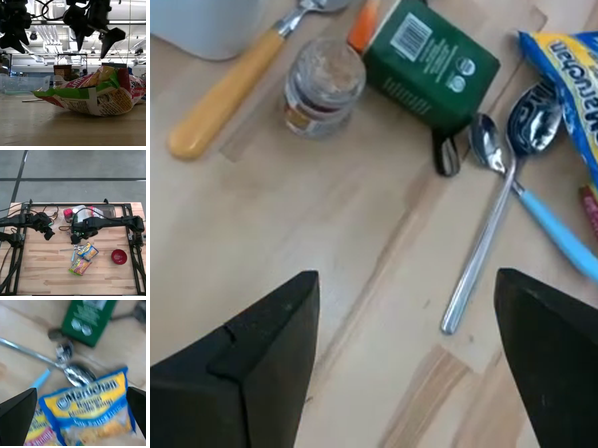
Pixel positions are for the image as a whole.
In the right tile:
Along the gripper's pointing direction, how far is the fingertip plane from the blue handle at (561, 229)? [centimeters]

About 19.7 cm along the axis.

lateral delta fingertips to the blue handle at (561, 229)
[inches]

Roughly 5.1 in right.

